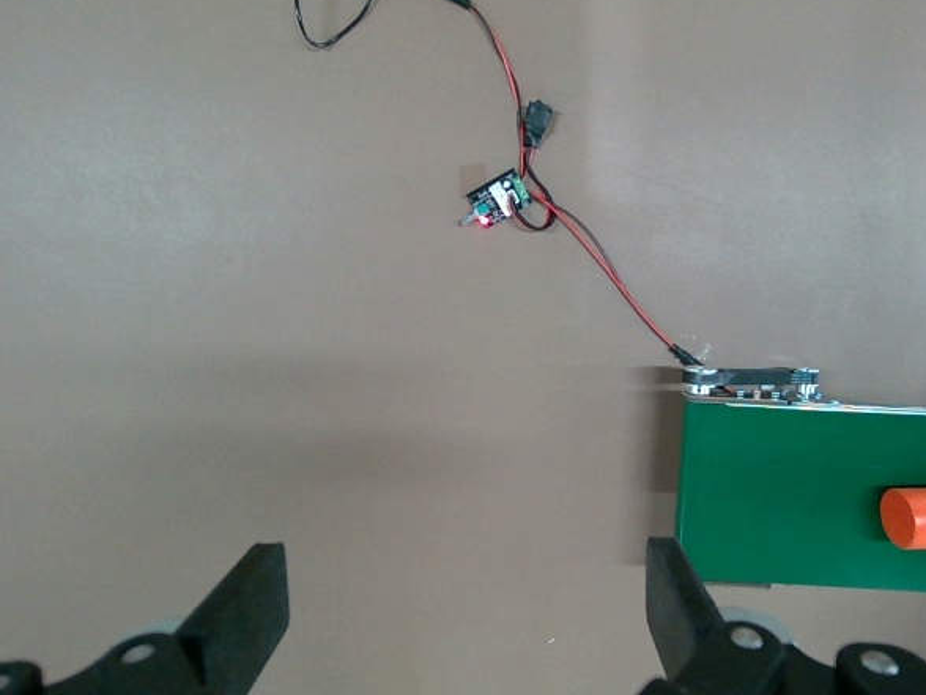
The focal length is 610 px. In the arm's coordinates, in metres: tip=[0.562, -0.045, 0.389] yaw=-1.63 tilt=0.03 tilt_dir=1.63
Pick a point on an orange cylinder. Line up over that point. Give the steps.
Orange cylinder: at (922, 517)
Spot straight below the gripper: (509, 352)
Error right in the picture ≈ 0.312 m
Error up in the picture ≈ -0.115 m
Picture right, in the arm's axes = (cos(yaw), sin(yaw)) = (cos(-1.63), sin(-1.63)) = (-0.059, -0.998)
Picture up, in the arm's axes = (-sin(yaw), cos(yaw)) = (0.998, -0.059)
Move = error right × picture right + error up × picture up = 0.312 × (-0.059, -0.998) + (-0.115) × (0.998, -0.059) = (-0.133, -0.305) m
New position = tip + move = (0.562, -0.045) + (-0.133, -0.305) = (0.429, -0.350) m
Distance to move = √((-0.133)² + (-0.305)²) = 0.333 m
Already lined up (within 0.02 m)? 0.333 ≥ 0.02, so no
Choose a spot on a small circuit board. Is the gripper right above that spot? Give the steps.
Small circuit board: at (495, 202)
Spot straight below the gripper: (509, 352)
Error right in the picture ≈ -0.011 m
Error up in the picture ≈ 0.136 m
Picture right, in the arm's axes = (cos(yaw), sin(yaw)) = (cos(-1.63), sin(-1.63)) = (-0.059, -0.998)
Picture up, in the arm's axes = (-sin(yaw), cos(yaw)) = (0.998, -0.059)
Move = error right × picture right + error up × picture up = -0.011 × (-0.059, -0.998) + 0.136 × (0.998, -0.059) = (0.136, 0.003) m
New position = tip + move = (0.562, -0.045) + (0.136, 0.003) = (0.698, -0.042) m
Distance to move = √(0.136² + 0.003²) = 0.136 m
Lined up (within 0.02 m)? 0.136 ≥ 0.02, so no
